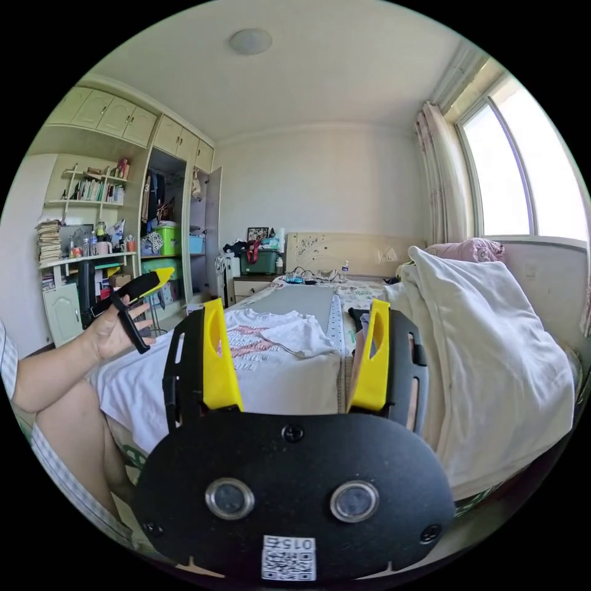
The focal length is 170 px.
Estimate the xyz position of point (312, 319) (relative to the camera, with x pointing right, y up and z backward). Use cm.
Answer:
(9.9, -13.6, -112.8)

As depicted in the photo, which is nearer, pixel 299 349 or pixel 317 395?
pixel 317 395

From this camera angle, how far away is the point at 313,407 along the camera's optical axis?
1.458ft

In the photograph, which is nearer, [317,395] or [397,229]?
[317,395]

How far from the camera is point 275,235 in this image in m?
3.968

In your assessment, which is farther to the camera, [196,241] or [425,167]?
[196,241]

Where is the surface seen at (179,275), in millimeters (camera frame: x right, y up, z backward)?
(-2842, 566, -3615)

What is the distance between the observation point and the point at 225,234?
14.003ft

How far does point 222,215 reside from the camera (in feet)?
13.672

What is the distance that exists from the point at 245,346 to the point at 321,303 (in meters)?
1.008

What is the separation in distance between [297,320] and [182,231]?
3.695 m

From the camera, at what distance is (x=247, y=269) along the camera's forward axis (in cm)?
380.0

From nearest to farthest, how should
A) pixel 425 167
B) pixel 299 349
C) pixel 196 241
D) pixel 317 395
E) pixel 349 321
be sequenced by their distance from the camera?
pixel 317 395 < pixel 299 349 < pixel 349 321 < pixel 425 167 < pixel 196 241

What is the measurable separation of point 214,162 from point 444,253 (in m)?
5.995

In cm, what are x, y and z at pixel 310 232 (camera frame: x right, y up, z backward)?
(31.0, 155.7, -389.2)

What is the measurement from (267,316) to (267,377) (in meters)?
0.653

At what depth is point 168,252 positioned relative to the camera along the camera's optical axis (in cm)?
326.2

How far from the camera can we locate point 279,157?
357.3cm

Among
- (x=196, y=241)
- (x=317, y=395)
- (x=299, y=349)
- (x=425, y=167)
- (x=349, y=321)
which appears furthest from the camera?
(x=196, y=241)

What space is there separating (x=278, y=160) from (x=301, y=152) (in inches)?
24.73

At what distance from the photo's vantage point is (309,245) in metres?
3.927

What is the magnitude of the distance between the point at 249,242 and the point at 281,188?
1.604 meters

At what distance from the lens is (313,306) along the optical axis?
152.9cm
